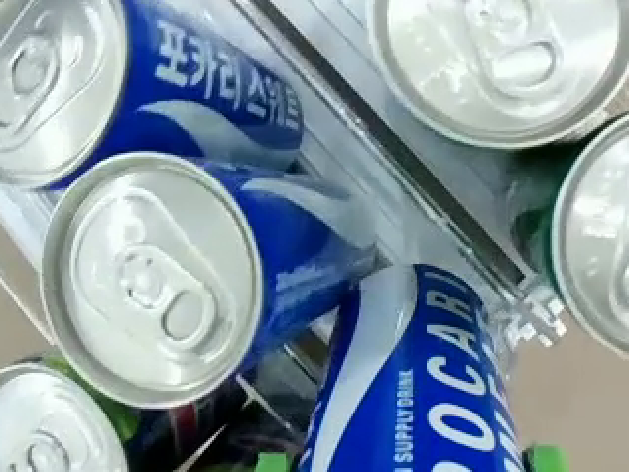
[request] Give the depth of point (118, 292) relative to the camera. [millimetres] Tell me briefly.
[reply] Relative to the camera, point (118, 292) sits at a depth of 141 mm.
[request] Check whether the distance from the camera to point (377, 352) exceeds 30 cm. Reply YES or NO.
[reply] NO
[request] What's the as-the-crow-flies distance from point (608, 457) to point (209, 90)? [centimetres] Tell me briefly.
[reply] From point (608, 457) to point (209, 90) it is 21.7 cm.
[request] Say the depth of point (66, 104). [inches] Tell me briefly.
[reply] The depth of point (66, 104) is 5.6 in.
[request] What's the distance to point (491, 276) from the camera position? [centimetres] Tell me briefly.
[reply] From the viewpoint of this photo, point (491, 276) is 26.5 cm away.
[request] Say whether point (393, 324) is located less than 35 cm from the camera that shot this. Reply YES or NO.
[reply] YES
